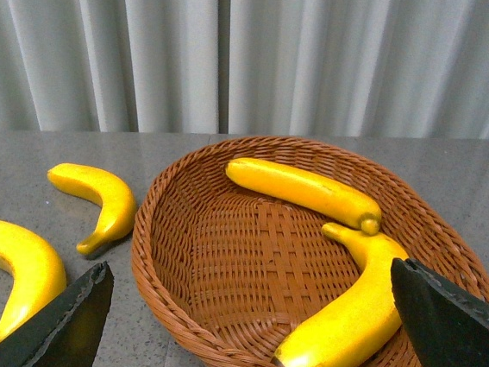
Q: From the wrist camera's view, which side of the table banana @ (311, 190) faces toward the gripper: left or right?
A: left
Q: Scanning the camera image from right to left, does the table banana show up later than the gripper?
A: no
